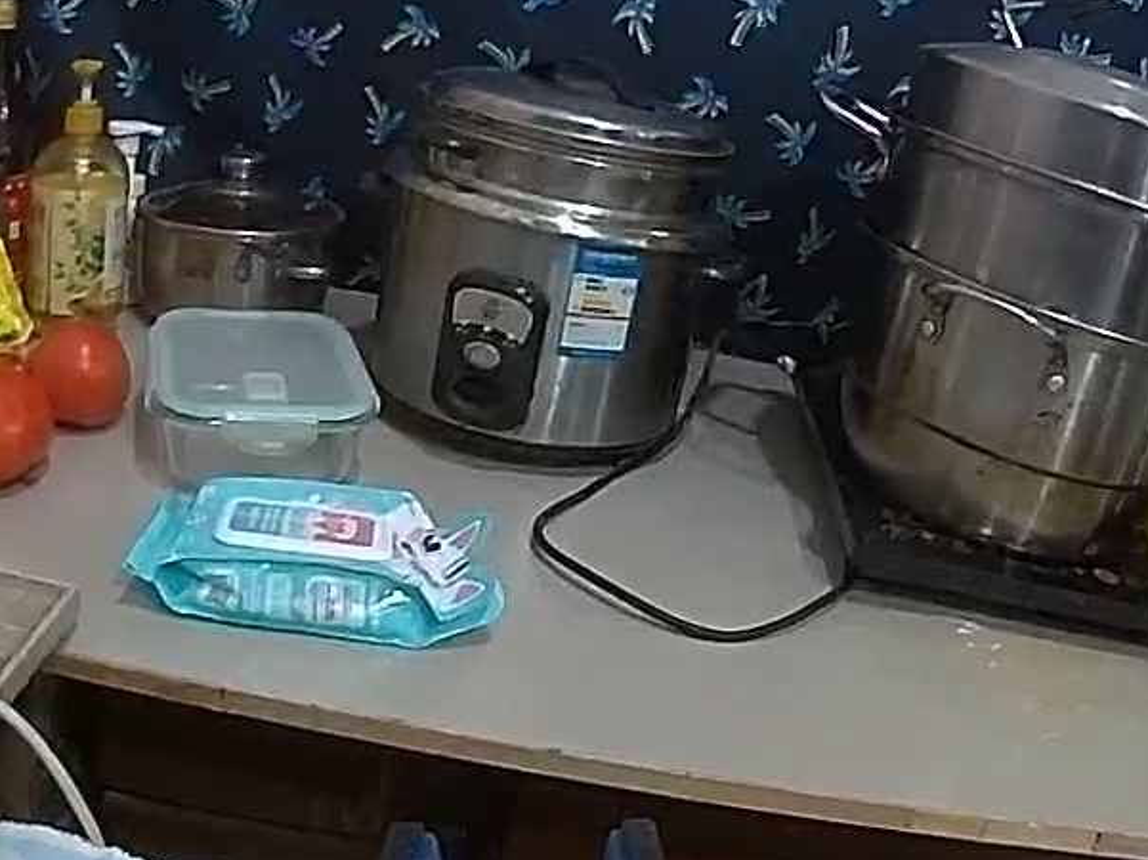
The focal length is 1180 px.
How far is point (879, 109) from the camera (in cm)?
95.9
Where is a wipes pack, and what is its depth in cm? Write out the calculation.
Pixel: (352, 562)
Edges: (140, 532), (499, 583)
Span in pixels = sqrt((499 - 140)^2 + (583 - 532)^2) = 363 px
Physical span: about 20.0 cm
Depth = focal length * physical span / span in pixels = 1180 * 20.0 / 363 = 65.0 cm
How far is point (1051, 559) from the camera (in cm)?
75.8
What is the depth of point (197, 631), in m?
0.603
